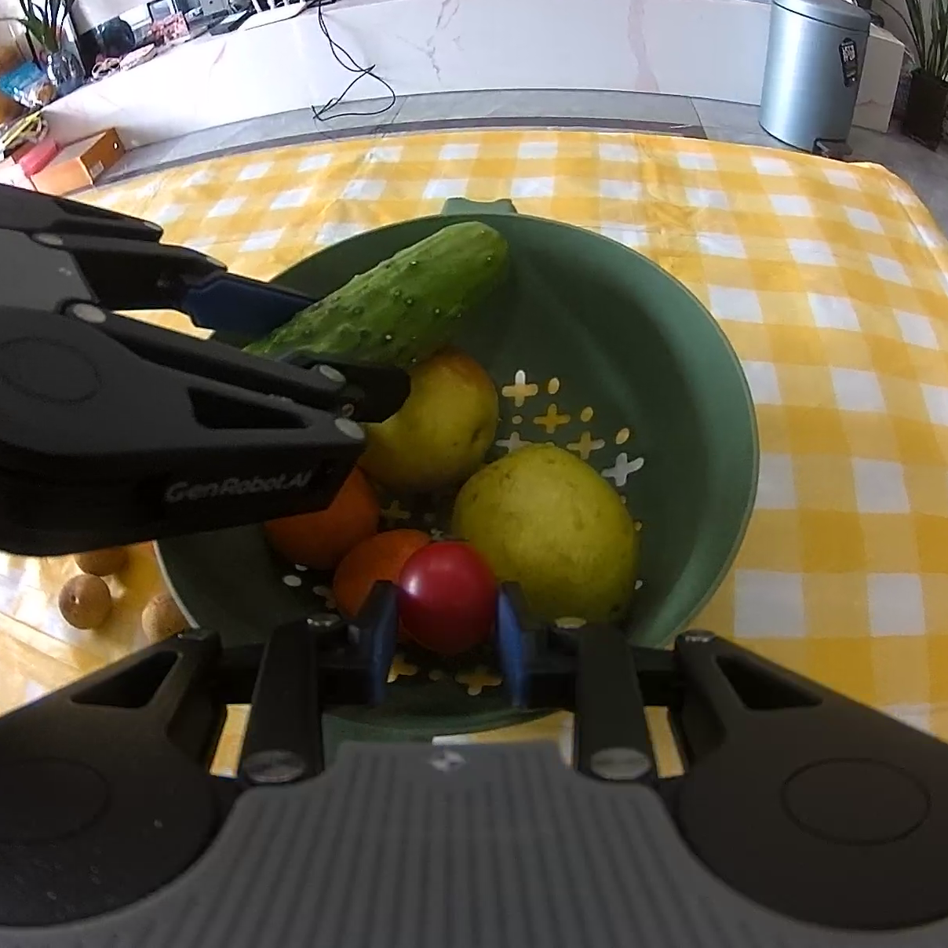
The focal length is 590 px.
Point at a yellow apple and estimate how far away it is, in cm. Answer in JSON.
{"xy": [439, 423], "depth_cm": 21.2}
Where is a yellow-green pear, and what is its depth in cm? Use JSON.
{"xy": [548, 533], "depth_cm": 17.1}
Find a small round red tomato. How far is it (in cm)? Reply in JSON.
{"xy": [446, 596], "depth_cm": 13.5}
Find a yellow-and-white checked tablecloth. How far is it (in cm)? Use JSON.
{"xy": [890, 415], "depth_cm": 23.5}
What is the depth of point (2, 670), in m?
0.229
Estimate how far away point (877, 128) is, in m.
1.145
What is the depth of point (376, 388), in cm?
16.7
